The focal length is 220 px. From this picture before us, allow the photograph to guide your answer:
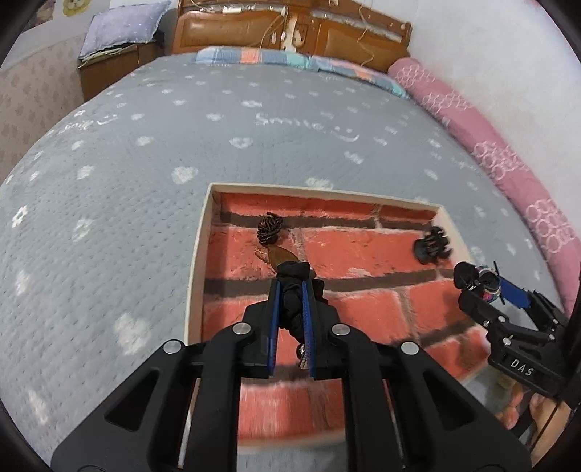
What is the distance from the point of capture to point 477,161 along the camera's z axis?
64.8cm

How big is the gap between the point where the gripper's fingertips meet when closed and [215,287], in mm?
90

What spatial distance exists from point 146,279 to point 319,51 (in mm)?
1685

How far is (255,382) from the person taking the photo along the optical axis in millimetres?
144

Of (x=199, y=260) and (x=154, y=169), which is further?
(x=154, y=169)

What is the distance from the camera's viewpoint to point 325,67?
101.4cm

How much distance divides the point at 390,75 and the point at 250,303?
170.6 cm

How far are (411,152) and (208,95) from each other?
564 mm

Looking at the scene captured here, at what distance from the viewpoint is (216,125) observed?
1.272ft

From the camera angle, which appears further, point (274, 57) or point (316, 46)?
point (316, 46)

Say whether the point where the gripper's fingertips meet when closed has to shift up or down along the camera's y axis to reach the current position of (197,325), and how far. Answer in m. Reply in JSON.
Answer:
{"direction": "down", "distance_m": 0.038}

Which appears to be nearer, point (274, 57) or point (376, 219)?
point (376, 219)

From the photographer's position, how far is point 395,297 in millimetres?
215

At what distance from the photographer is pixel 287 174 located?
31.6 centimetres

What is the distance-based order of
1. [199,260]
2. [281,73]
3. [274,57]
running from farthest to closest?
1. [274,57]
2. [281,73]
3. [199,260]

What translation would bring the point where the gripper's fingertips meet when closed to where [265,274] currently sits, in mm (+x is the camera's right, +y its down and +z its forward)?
(-23, 6, 77)

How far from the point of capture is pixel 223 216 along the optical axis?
0.791 feet

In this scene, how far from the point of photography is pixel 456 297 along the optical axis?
0.744ft

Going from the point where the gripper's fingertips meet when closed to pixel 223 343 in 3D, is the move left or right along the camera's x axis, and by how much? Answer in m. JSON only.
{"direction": "left", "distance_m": 0.021}

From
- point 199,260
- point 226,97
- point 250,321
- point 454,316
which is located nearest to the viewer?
point 250,321

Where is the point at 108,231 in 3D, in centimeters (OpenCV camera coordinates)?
(-21.3, 0.0, 19.9)

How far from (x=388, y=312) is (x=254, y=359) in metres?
0.184

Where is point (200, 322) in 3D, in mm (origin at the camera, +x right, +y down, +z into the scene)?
(-72, 74, 160)

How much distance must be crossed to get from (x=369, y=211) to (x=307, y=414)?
0.244m

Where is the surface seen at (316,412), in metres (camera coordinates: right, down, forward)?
(0.020, 0.143, 0.134)

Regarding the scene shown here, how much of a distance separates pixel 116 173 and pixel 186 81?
1.883 ft

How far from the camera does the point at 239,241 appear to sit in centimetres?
22.5
